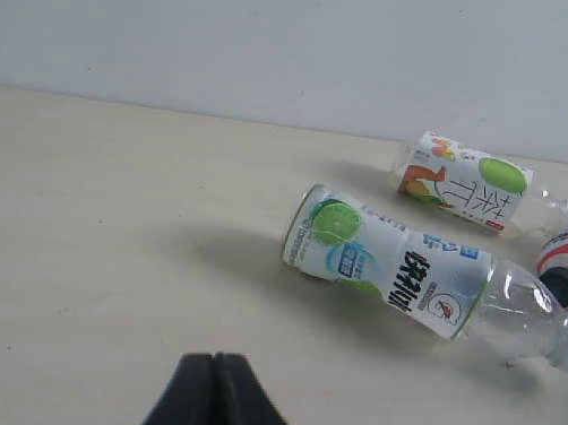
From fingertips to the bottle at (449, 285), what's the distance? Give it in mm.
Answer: 299 millimetres.
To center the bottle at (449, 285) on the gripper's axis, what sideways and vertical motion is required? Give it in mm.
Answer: 156 millimetres right and 84 millimetres down.
